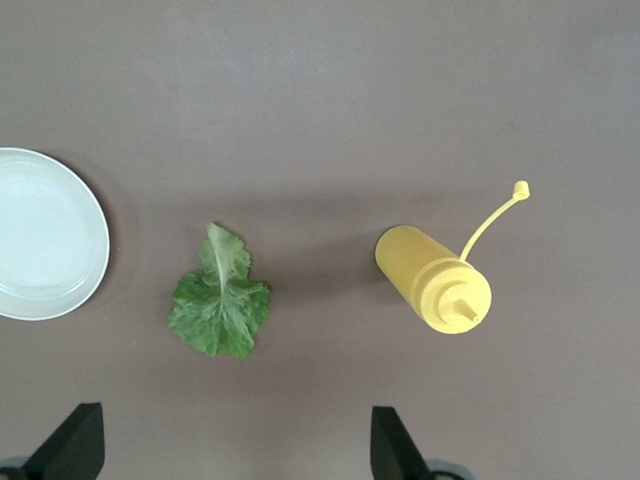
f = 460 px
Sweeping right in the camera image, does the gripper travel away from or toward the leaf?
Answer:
away from
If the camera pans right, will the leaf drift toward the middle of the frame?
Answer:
no
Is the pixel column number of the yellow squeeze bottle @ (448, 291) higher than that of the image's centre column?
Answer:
yes
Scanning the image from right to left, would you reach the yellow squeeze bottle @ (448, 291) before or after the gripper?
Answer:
before
